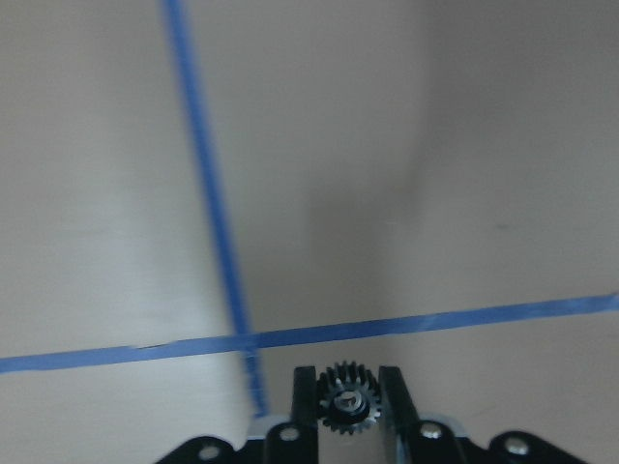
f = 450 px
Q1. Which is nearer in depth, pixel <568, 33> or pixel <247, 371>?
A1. Pixel <568, 33>

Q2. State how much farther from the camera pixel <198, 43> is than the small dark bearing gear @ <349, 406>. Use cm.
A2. 8.8 centimetres

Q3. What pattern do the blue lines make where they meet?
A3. A cross

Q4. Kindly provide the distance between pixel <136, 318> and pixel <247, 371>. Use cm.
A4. 7.0 centimetres

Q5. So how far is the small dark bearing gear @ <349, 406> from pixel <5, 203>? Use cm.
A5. 21.4 centimetres

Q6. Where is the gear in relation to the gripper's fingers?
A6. The gear is between the two black gripper fingers.

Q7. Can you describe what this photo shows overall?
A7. A black two-fingered gripper is seen from above, over a pale, plain surface. It has a small toothed metal part between its fingers. Strips of blue tape cross on the surface, and soft shadows fall over it.

